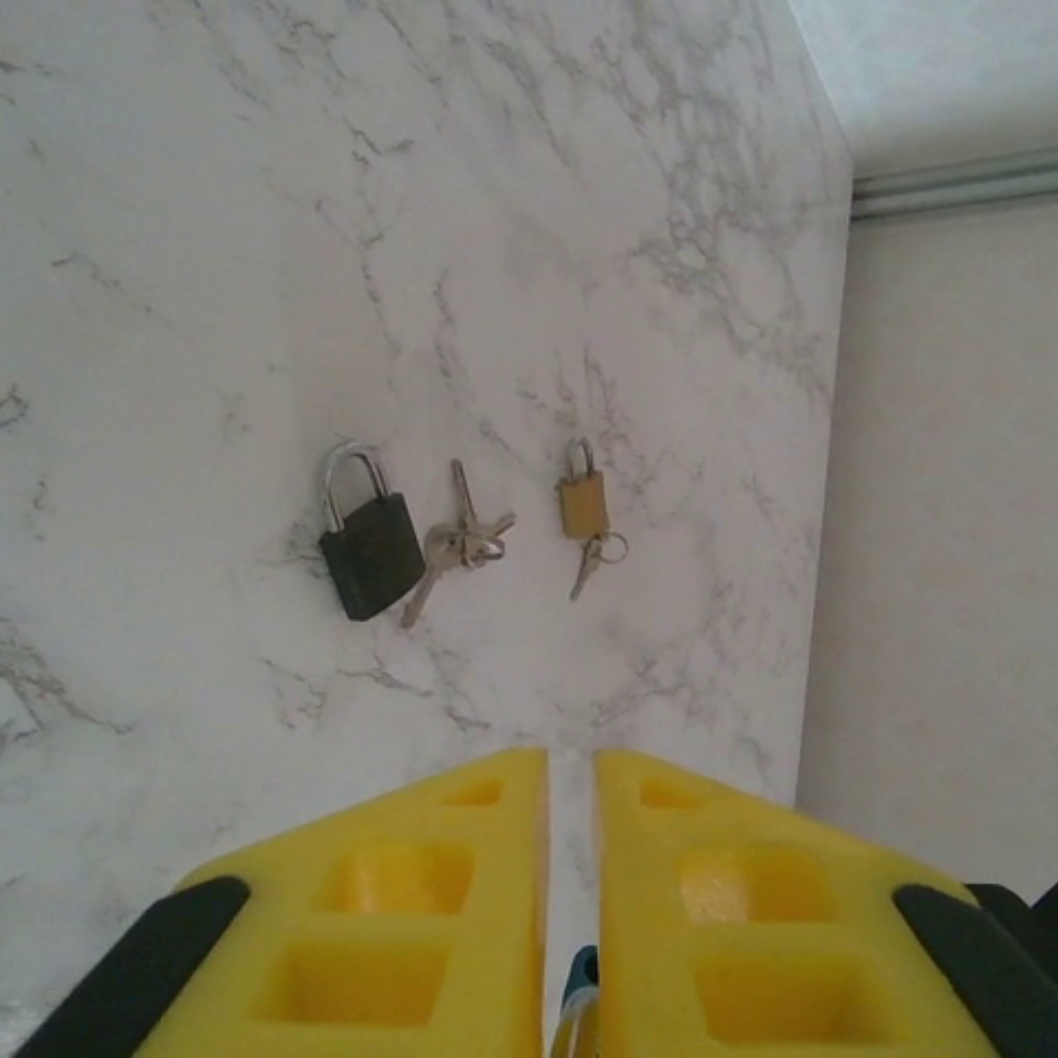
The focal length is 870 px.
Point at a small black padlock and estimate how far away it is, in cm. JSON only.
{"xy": [371, 549], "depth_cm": 25.6}
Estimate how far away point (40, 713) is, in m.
0.188
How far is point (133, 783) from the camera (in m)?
0.207
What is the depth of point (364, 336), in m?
0.267
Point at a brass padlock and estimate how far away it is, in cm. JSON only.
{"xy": [580, 490], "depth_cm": 36.9}
